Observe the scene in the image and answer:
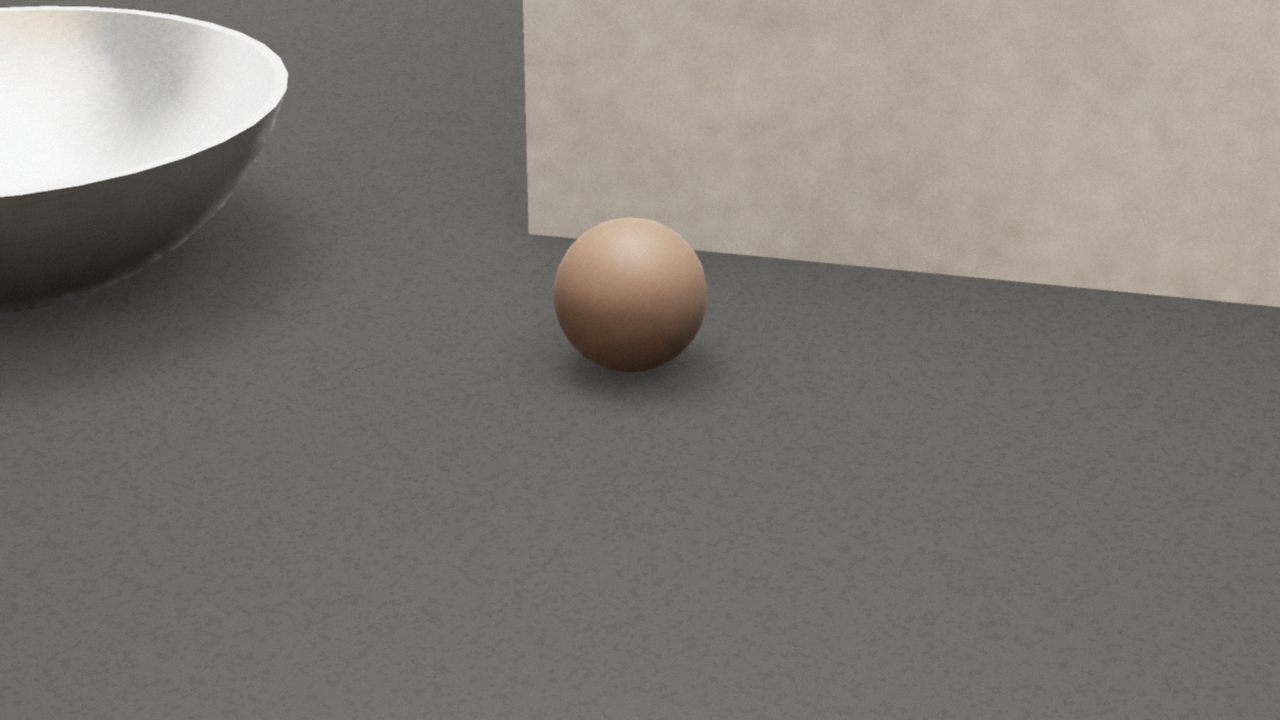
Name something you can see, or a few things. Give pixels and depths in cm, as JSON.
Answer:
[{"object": "ball", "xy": [630, 294], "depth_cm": 51.0}]

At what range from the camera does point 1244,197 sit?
0.557 metres

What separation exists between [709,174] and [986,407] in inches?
4.54

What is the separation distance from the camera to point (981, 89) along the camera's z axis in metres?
0.563

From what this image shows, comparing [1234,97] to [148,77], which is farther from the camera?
[148,77]

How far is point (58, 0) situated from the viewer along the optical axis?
2.695 ft

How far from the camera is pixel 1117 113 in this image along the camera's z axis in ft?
1.827

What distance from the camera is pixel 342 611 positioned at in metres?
0.435

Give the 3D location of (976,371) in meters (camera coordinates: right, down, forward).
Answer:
(0.081, 0.003, 0.533)

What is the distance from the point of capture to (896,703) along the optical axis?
1.332ft

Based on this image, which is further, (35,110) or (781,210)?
(35,110)

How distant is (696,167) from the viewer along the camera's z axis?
592 millimetres

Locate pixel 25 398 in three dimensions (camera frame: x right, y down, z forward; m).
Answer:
(-0.144, 0.009, 0.521)

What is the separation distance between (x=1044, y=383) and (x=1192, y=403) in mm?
34

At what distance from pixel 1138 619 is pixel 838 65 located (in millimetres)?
193

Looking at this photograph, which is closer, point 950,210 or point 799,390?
point 799,390

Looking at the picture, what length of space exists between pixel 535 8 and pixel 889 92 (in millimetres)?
96

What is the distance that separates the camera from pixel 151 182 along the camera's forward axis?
528 mm
